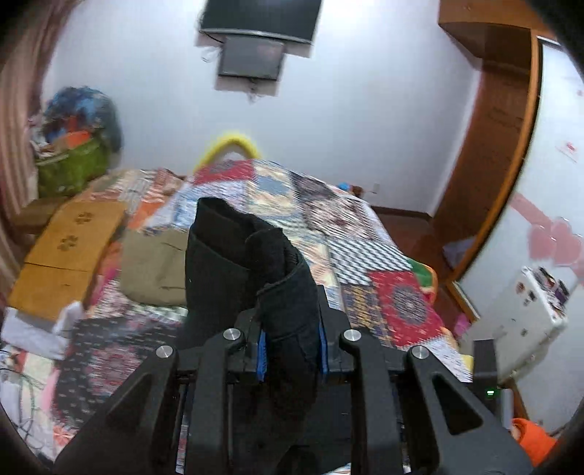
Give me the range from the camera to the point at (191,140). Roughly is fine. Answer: 1.4 m
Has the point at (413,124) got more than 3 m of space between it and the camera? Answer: no
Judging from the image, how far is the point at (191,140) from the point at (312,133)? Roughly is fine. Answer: 0.9 m
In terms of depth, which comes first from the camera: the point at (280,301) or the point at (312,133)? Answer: the point at (280,301)
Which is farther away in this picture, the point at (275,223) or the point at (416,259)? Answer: the point at (416,259)
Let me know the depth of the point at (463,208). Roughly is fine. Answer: 1.7 m
